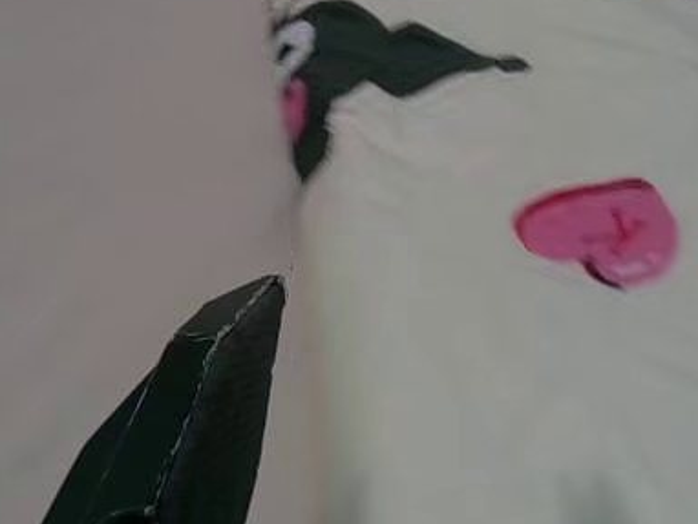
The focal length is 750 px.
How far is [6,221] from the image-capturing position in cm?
44.4

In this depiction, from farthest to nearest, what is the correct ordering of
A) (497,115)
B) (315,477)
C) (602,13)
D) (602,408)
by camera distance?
(602,13) > (497,115) > (315,477) > (602,408)

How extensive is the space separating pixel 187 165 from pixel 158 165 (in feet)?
0.06

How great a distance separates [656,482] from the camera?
0.23 metres

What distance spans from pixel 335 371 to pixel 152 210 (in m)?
0.18

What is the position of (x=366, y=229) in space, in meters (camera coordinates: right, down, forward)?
(0.008, -0.015, 0.331)

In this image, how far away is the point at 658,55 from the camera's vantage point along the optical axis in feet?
1.28

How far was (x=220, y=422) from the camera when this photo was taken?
0.285ft

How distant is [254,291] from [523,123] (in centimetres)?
28.7

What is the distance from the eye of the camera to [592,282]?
11.30 inches

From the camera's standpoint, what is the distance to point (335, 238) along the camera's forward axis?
1.104 feet

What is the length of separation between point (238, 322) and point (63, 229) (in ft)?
1.20

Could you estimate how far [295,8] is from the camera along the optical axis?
1.591 feet

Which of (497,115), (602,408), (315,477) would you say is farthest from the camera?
(497,115)

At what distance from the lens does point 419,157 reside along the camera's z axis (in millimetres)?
359

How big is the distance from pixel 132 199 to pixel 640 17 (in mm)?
316

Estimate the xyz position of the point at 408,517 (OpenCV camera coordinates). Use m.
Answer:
(0.020, 0.081, 0.245)

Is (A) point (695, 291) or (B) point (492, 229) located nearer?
(A) point (695, 291)

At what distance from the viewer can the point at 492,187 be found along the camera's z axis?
336 millimetres

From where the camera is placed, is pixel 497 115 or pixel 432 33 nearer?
pixel 497 115

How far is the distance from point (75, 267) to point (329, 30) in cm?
20.1

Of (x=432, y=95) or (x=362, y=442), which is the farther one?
(x=432, y=95)

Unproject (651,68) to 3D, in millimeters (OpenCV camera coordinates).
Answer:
(163, -104, 383)
